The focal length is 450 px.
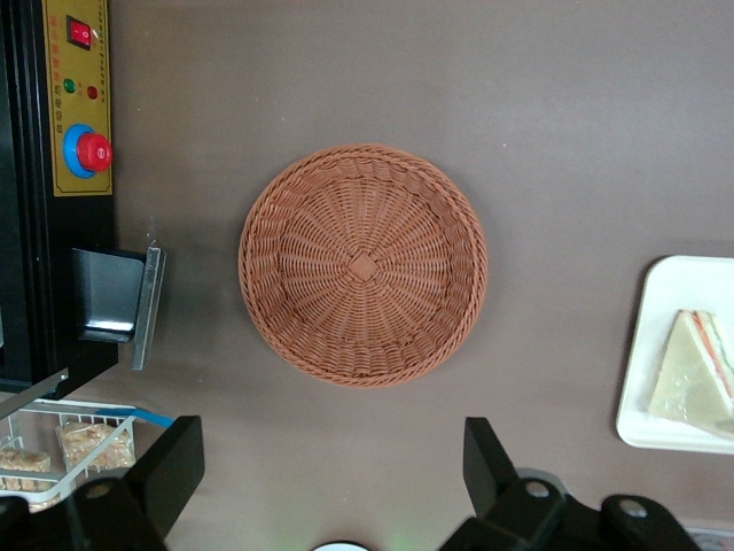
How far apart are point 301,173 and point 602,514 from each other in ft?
1.499

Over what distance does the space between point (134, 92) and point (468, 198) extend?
431mm

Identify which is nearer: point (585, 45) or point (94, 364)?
point (585, 45)

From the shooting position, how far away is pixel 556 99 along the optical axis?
0.513 meters

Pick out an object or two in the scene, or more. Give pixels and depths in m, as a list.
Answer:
- empty basket (361, 263): 0.561 m
- tray (647, 379): 0.585 m
- sandwich (697, 374): 0.578 m

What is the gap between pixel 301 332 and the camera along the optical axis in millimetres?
580

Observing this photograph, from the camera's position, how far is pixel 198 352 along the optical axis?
62.8 centimetres

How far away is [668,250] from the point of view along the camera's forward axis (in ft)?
1.793

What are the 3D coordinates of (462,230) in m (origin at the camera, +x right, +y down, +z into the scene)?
(0.106, -0.059, 0.509)

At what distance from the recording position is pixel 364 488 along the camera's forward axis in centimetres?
66.6

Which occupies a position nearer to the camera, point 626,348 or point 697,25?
point 697,25

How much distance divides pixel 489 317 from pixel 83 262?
0.500 metres

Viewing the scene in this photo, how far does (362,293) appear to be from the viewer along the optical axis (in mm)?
571

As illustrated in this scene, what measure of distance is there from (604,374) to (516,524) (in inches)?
22.84

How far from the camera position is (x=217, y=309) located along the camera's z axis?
0.609 metres

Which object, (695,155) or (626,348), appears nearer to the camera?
(695,155)

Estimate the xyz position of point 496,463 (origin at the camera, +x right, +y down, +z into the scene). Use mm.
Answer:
(33, 48, 117)

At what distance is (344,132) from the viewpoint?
539 mm
